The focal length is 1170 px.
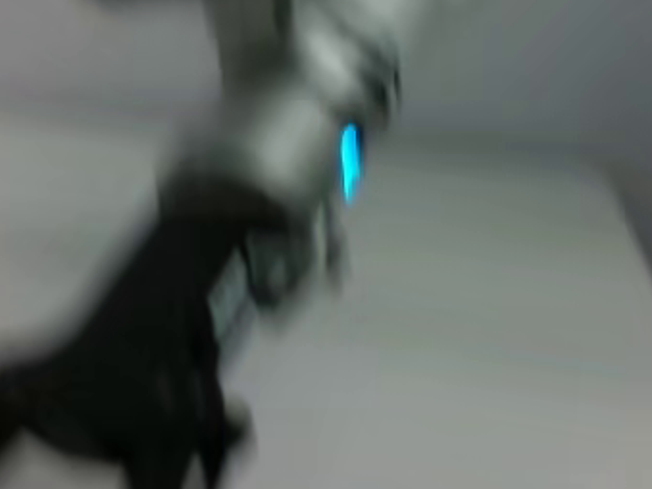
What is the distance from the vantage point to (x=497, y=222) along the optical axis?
2.225 feet

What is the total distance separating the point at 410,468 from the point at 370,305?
0.397ft

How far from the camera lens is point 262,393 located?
0.51m

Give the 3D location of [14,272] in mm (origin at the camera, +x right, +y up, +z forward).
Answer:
(-155, -14, 575)

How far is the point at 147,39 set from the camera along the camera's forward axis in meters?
0.81

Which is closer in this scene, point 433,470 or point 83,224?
point 433,470

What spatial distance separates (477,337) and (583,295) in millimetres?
78

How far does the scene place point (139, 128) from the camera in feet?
2.42

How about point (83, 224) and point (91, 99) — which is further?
point (91, 99)

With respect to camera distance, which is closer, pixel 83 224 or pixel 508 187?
pixel 83 224

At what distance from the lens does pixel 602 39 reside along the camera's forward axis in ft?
2.63

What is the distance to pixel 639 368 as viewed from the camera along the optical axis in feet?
1.86

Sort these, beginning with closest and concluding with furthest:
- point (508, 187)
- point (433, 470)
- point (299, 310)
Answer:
point (433, 470) < point (299, 310) < point (508, 187)

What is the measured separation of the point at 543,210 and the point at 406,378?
0.659 feet

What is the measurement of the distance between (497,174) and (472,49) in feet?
0.38

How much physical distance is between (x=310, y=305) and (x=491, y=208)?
161 millimetres

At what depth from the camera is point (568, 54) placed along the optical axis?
80.6 centimetres

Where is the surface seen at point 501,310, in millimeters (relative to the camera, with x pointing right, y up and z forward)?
(87, -33, 596)

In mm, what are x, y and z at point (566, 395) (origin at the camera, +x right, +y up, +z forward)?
(107, -68, 540)

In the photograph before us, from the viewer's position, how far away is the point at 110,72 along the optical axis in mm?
816

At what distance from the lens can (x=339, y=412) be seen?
0.51 meters

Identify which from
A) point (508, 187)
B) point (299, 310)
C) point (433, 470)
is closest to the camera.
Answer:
point (433, 470)
